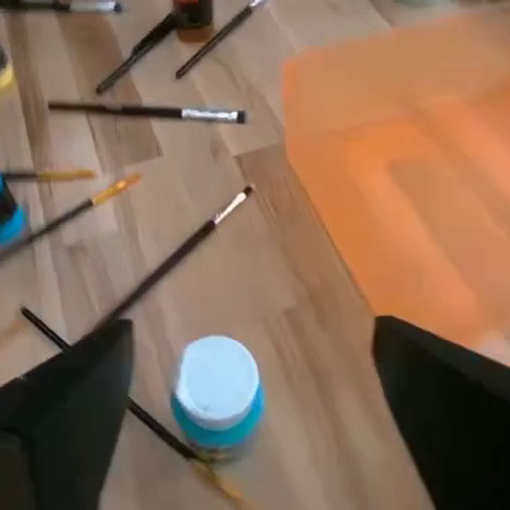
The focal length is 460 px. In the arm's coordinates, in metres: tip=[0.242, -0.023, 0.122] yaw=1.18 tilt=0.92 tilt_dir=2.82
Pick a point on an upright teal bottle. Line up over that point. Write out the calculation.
Upright teal bottle: pixel (218, 393)
Going straight down, the gripper lands at: (264, 379)
Offset right in the image ≈ -0.014 m
Offset up in the image ≈ -0.003 m
Image right, in the arm's axes = (cos(yaw), sin(yaw)) = (cos(1.18), sin(1.18)) = (0.381, 0.925)
Image up, in the arm's axes = (-sin(yaw), cos(yaw)) = (-0.925, 0.381)
Move = offset right × image right + offset up × image up = -0.014 × (0.381, 0.925) + (-0.003) × (-0.925, 0.381) = (-0.003, -0.014) m
Goal = tip + move = (0.242, -0.023) + (-0.003, -0.014) = (0.239, -0.037) m
Distance to move = √((-0.003)² + (-0.014)²) = 0.014 m
Lined up already (within 0.02 m)? 0.014 < 0.02, so yes
